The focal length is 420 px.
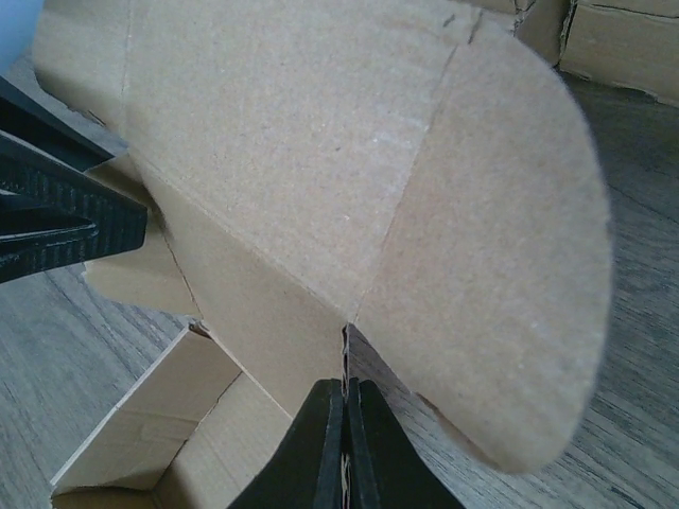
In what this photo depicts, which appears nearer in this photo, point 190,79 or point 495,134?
point 495,134

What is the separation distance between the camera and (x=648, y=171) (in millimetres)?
227

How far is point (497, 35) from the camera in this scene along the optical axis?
0.208 feet

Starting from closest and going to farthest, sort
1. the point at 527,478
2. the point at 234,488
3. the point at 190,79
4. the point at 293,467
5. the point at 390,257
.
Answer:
the point at 293,467 < the point at 390,257 < the point at 190,79 < the point at 527,478 < the point at 234,488

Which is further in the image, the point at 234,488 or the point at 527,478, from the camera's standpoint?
the point at 234,488

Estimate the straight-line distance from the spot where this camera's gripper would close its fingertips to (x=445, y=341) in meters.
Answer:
0.03

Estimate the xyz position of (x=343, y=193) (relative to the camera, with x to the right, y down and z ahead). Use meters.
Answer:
(0.001, -0.012, 0.084)

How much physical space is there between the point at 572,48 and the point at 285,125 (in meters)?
0.24

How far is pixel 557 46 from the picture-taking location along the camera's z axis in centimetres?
25.7

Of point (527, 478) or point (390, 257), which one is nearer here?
point (390, 257)

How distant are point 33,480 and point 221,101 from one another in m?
0.31

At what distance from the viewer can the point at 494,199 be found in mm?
66

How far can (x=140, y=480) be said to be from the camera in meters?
0.24

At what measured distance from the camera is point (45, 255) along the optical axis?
0.433 feet

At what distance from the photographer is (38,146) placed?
0.14 meters

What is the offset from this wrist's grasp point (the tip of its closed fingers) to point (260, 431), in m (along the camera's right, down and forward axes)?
(-0.046, 0.068, 0.144)

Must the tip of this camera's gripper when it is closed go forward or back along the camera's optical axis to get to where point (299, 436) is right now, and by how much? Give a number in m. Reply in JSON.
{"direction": "back", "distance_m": 0.028}

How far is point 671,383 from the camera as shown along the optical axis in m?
0.19

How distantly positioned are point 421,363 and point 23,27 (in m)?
0.69

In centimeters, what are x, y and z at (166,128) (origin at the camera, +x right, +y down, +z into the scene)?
(-5.1, -3.8, 12.3)

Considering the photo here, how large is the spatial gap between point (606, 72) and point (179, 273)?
10.48 inches

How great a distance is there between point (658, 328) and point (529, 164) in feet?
0.63

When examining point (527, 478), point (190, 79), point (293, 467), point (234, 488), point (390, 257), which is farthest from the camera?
point (234, 488)

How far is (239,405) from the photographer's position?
0.25 meters

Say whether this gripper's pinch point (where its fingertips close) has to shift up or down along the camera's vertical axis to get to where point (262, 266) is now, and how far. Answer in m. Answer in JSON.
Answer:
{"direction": "up", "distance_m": 0.031}

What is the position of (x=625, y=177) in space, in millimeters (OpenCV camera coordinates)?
(161, -43, 229)

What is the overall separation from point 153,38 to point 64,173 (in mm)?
48
